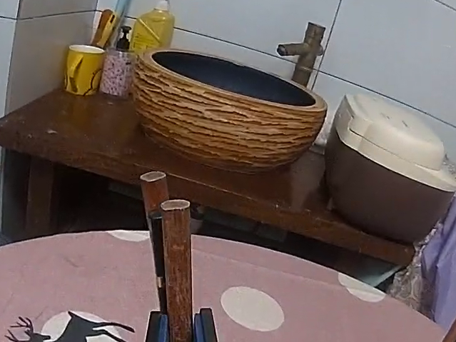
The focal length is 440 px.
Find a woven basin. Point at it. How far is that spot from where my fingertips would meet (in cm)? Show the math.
Where the fingertips would meet: pixel (180, 325), depth ≈ 13.1 cm
Woven basin: pixel (230, 118), depth ≈ 69.3 cm
Forward = object depth − fingertip depth = 69.3 − 13.1 = 56.2 cm
Right of the fingertips ≈ 7.9 cm
Down from the fingertips ≈ -18.4 cm
Straight-line distance = √(forward² + right² + down²) = √(56.2² + 7.9² + (-18.4)²) = 59.7 cm
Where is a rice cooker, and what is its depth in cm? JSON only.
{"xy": [387, 161], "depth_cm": 62.2}
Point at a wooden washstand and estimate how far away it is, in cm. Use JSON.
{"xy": [66, 133], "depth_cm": 76.7}
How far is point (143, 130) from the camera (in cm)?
86.1
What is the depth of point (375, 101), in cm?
76.6
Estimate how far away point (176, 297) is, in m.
0.12
